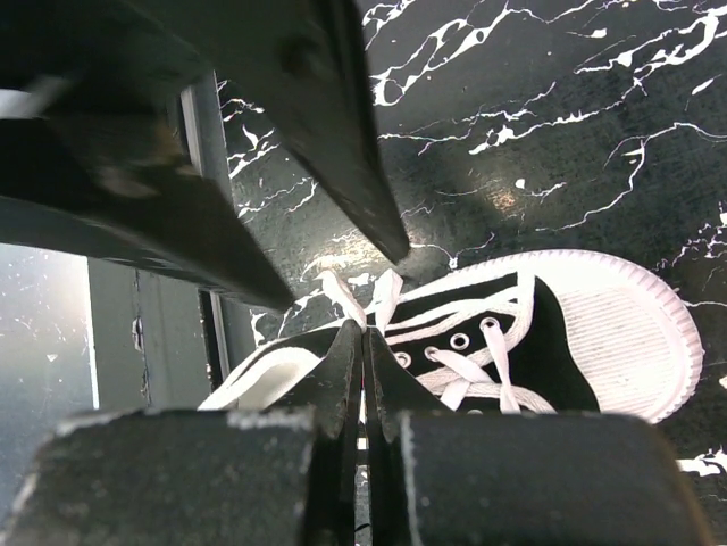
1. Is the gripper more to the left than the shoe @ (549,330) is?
Yes.
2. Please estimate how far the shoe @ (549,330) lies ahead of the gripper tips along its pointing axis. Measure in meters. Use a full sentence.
The remaining forward travel before the fingers are even with the shoe @ (549,330) is 0.03 metres.
